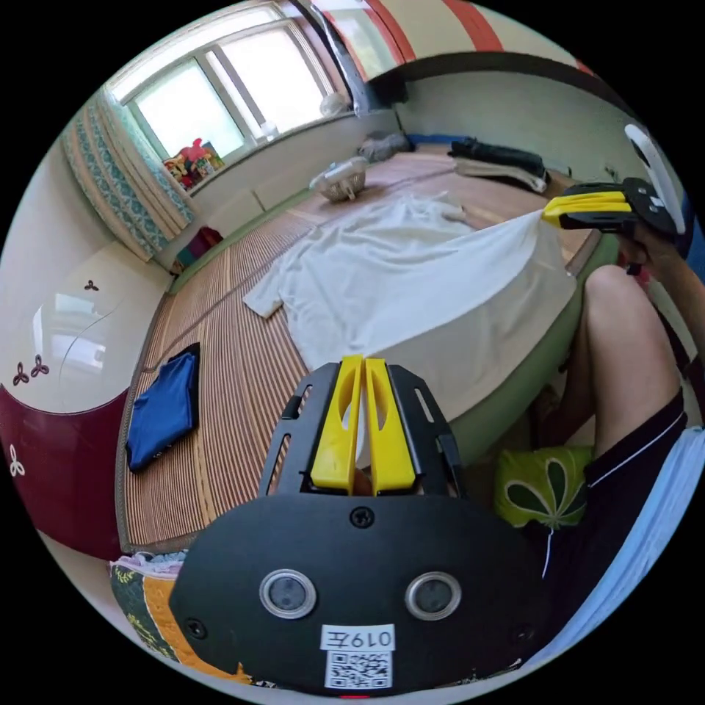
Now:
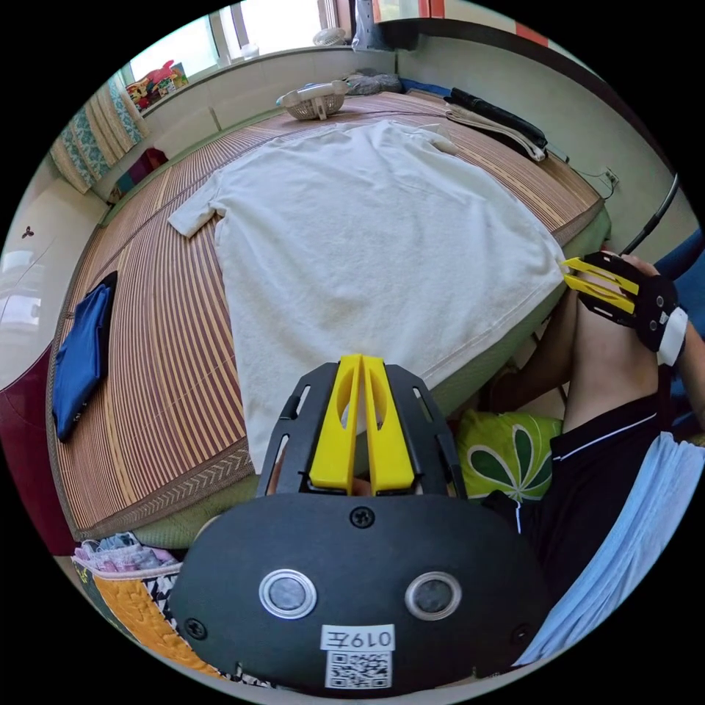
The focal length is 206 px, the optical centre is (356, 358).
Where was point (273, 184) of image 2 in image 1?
[328, 278]
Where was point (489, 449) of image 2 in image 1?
[523, 482]
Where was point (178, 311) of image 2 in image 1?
[267, 380]
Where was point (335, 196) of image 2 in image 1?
[378, 287]
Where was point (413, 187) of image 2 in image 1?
[436, 268]
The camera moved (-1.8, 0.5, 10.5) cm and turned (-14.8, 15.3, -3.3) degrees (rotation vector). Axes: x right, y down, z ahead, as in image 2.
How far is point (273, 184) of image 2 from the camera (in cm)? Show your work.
Match in image 1: (328, 278)
Lens distortion: too large to triangulate
Depth ≈ 29.9 cm
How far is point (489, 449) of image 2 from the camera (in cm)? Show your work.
Match in image 1: (523, 482)
Lens distortion: too large to triangulate
Depth ≈ 31.6 cm
